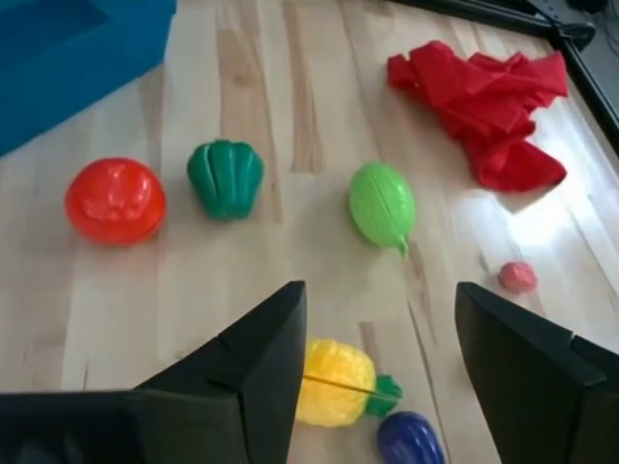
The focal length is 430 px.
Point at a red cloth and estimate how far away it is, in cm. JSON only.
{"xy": [482, 92], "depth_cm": 39.0}
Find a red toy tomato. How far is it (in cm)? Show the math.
Location: (114, 200)
Endpoints: (115, 158), (115, 243)
Size in pixels = 243 - 158 = 85 px
Physical size ≈ 5.1 cm
Depth = focal length · physical size / size in pixels = 430 · 5.1 / 85 = 25.8 cm
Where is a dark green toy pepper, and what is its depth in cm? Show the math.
Location: (225, 167)
Endpoints: (225, 140), (225, 218)
Size in pixels = 218 - 140 = 78 px
Physical size ≈ 5.3 cm
Depth = focal length · physical size / size in pixels = 430 · 5.3 / 78 = 29.2 cm
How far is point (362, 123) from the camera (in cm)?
40.6
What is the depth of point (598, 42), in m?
2.73
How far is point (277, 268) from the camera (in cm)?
30.2
